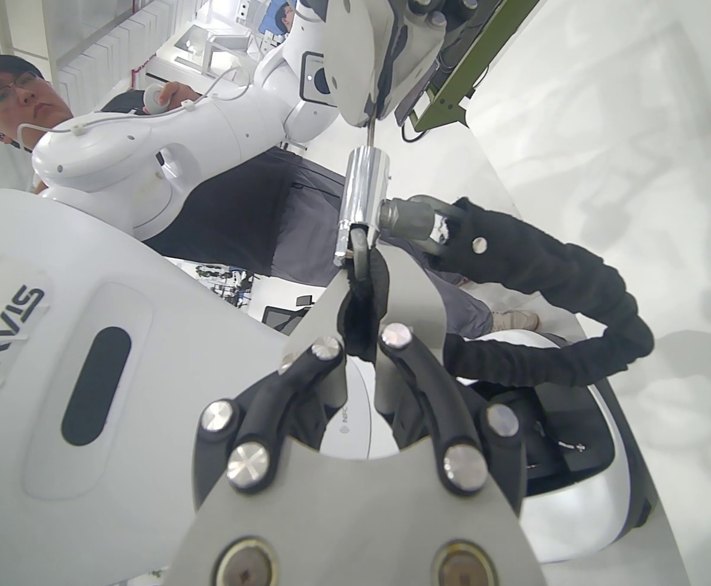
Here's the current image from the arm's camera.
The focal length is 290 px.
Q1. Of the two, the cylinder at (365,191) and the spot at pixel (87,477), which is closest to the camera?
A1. The cylinder at (365,191)

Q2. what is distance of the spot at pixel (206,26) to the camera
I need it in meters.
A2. 4.913 m

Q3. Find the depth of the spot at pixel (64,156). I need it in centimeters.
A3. 25.6 cm

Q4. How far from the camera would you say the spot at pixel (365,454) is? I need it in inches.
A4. 12.7 in

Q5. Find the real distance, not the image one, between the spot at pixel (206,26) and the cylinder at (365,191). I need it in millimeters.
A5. 7540 mm

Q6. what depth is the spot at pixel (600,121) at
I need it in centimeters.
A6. 29.7 cm

